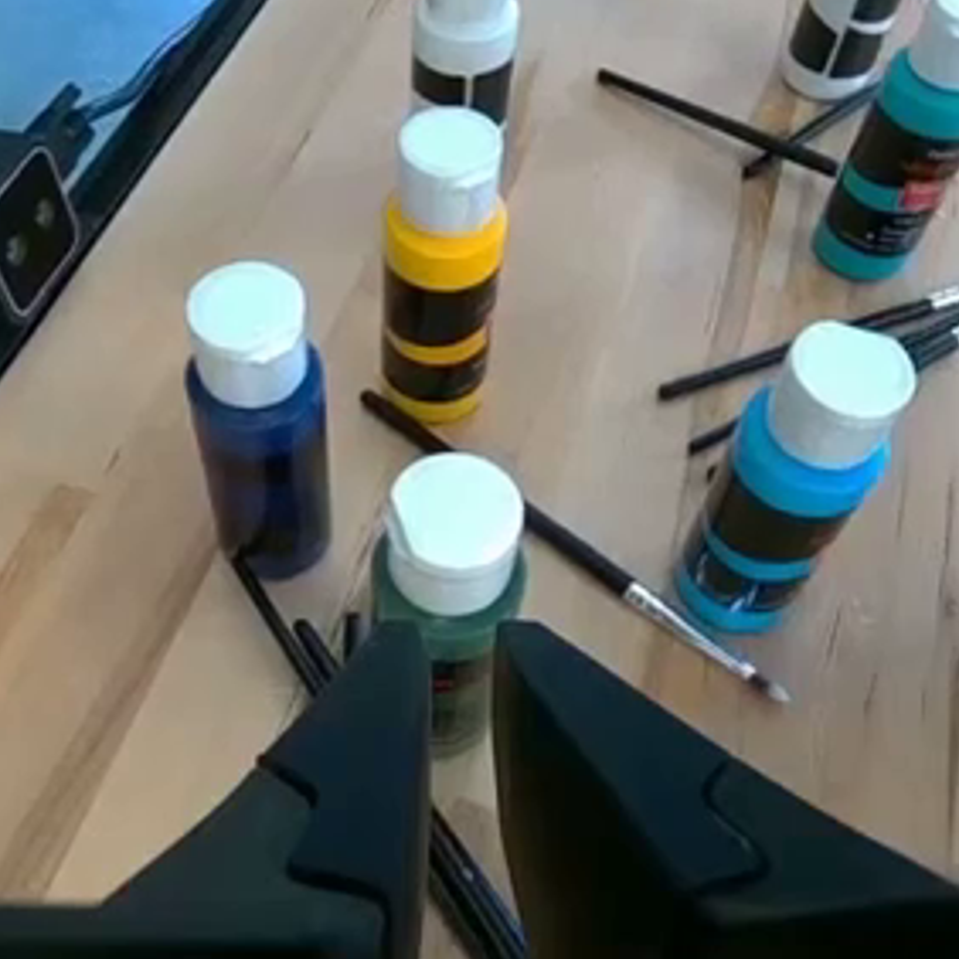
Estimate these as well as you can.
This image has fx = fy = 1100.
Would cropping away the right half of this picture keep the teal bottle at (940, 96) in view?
No.
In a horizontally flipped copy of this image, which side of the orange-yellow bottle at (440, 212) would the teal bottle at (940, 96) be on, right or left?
Left.
